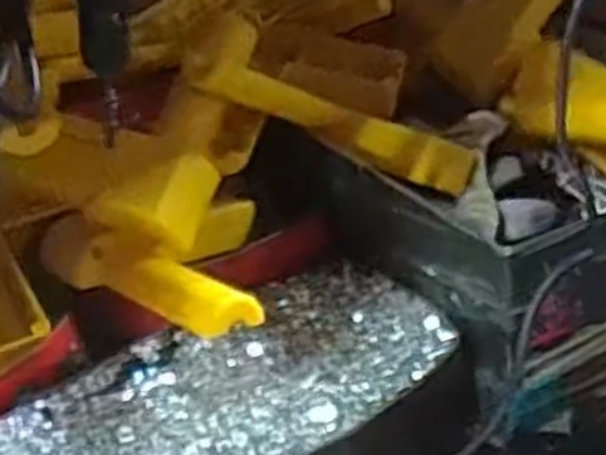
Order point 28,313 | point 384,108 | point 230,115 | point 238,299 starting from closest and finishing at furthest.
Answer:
point 238,299, point 28,313, point 230,115, point 384,108

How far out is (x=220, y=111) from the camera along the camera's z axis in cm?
55.7

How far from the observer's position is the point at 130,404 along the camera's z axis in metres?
0.49

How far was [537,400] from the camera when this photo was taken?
1.623ft

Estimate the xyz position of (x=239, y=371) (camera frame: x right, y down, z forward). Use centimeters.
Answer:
(-3.2, 7.3, 50.3)

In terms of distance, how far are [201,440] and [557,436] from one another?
0.18 metres

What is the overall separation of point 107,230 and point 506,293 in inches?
8.02

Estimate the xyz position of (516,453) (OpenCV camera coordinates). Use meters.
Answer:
(0.109, 0.116, 0.499)

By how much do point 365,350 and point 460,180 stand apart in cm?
11.2

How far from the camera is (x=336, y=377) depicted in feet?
1.60

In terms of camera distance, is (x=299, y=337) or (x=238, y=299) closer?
(x=238, y=299)

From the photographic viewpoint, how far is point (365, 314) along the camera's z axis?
0.53 metres

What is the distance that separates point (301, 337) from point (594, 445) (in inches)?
6.34

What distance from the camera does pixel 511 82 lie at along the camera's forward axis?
0.59 meters

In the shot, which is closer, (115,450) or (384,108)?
(115,450)

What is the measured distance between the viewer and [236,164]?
0.55 m

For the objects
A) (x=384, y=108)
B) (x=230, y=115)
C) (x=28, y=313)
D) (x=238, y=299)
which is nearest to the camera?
(x=238, y=299)

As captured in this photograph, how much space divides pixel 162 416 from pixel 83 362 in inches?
2.24

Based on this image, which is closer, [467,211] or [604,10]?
[467,211]

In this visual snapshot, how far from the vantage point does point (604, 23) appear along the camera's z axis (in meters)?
0.62

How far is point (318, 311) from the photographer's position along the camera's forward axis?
0.54m

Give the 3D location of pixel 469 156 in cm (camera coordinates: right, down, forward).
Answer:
(9.2, -3.9, 54.9)

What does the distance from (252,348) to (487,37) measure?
0.779ft
